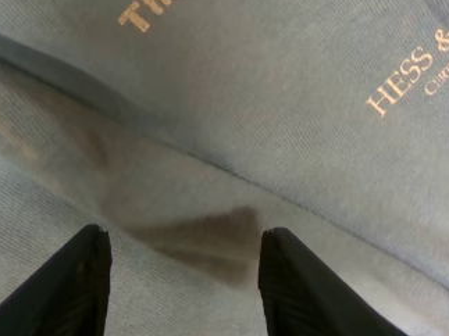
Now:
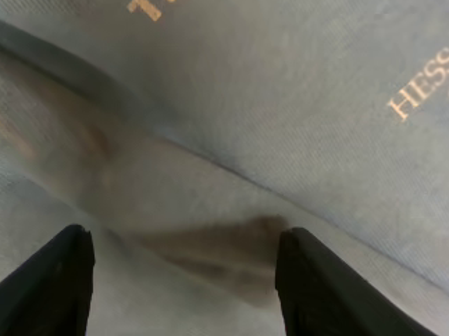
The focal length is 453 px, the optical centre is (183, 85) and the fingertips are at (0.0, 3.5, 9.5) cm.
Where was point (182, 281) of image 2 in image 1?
[177, 272]
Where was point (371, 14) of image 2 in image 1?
[347, 18]
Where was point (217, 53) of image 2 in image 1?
[204, 59]
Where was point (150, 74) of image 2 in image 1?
[143, 81]
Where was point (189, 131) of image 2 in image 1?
[180, 132]
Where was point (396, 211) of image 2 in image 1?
[379, 201]
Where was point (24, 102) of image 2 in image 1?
[26, 109]
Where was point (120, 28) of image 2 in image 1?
[112, 40]
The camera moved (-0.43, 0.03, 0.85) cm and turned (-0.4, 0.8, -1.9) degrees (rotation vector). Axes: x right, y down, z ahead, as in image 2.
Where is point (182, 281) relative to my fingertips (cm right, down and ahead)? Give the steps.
Match in image 1: (177, 272)
Lens distortion: small
Corrected for the turn = (177, 272) rotated by (0.4, -0.8, 1.9) degrees = (165, 268)
Shift in x = 165 − 182 = -17 px
Pixels from centre = 165 − 183 = -18 px
Depth = (focal length × move right − pixels from centre × move ahead) / shift = (453 × (-0.43) − (-18) × 0.85) / (-17) = (-194.79 − (-15.3)) / (-17) = -179.49 / (-17) = 10.6 cm
Right of the camera = (x − centre x) × depth / focal length = (182 − 183) × 10.6 / 453 = 0.0 cm
Down from the camera = (y − centre y) × depth / focal length = (281 − 85) × 10.6 / 453 = 4.6 cm
From the fingertips = (right, down, depth) − fingertips = (0.0, 4.6, 10.6) − (0.0, 3.5, 9.5) = (0.0, 1.1, 1.1) cm
Between the fingers? maybe
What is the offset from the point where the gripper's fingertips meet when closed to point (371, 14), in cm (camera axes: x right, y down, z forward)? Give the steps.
Match in image 1: (347, 18)
Lens distortion: small
Corrected for the turn = (347, 18) rotated by (0.4, -0.8, 1.9) degrees = (342, 20)
Shift in x = 342 − 371 = -29 px
Pixels from centre = 342 − 183 = 159 px
Depth = (focal length × move right − pixels from centre × move ahead) / shift = (453 × (-0.43) − 159 × 0.85) / (-29) = (-194.79 − 135.15) / (-29) = -329.94 / (-29) = 11.4 cm
Right of the camera = (x − centre x) × depth / focal length = (371 − 183) × 11.4 / 453 = 4.7 cm
Down from the camera = (y − centre y) × depth / focal length = (14 − 85) × 11.4 / 453 = -1.8 cm
From the fingertips = (right, down, depth) − fingertips = (4.7, -1.8, 11.4) − (0.0, 3.5, 9.5) = (4.7, -5.3, 1.9) cm
Between the fingers? no
